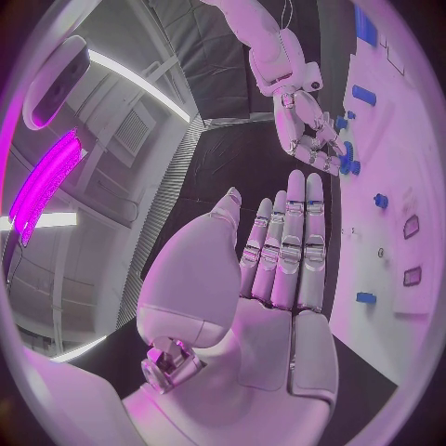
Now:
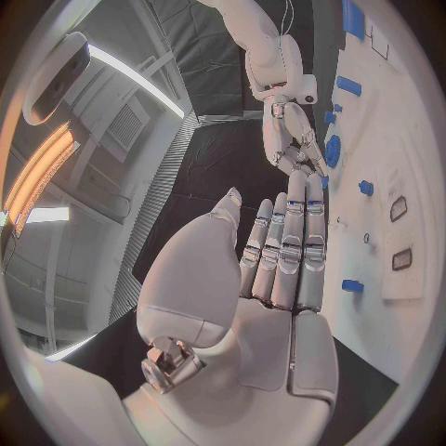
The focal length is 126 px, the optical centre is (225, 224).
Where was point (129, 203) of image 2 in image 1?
[137, 207]
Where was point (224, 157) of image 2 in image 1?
[231, 161]
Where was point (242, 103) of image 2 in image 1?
[249, 105]
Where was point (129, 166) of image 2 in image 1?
[136, 171]
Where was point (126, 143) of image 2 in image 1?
[133, 148]
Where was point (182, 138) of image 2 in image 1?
[189, 142]
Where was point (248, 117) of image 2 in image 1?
[255, 119]
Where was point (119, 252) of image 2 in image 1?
[127, 256]
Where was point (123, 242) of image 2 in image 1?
[131, 245]
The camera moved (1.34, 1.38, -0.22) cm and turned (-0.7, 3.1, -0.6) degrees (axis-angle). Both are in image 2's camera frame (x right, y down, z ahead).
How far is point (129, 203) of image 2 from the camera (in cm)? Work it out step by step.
Same point in image 1: (137, 207)
Lens distortion: too large to triangulate
Estimated depth ~ 143.8 cm
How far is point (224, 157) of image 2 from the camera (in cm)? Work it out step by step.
Same point in image 1: (231, 161)
Lens distortion: too large to triangulate
Estimated depth ~ 100.5 cm
